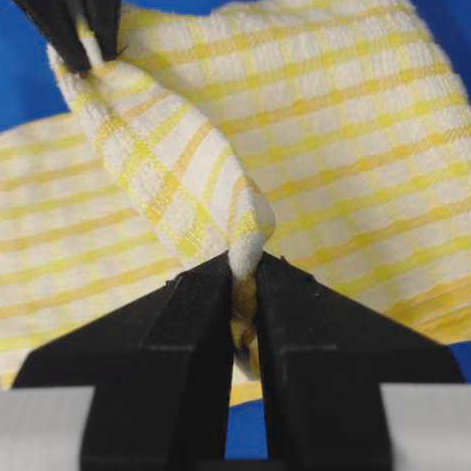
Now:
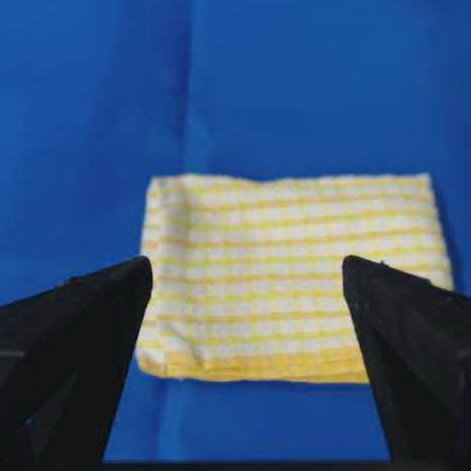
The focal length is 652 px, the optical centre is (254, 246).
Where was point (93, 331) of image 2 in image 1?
on the gripper
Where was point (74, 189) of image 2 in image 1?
out of view
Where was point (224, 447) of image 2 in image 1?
out of view
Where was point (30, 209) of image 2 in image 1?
out of view
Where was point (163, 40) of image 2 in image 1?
out of view
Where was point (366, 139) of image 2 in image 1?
out of view
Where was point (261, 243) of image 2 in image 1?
[113, 207]
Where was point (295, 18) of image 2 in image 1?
out of view
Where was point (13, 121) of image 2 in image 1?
out of view
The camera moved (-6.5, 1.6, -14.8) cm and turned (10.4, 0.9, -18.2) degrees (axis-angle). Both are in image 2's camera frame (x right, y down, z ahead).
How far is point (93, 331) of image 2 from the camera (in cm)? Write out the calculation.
In image 1: it moves with the camera, so can't triangulate
Depth by eye: about 11.4 cm
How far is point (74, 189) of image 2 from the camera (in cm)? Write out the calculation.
In image 1: out of view, so can't triangulate
Depth by eye: about 44.4 cm
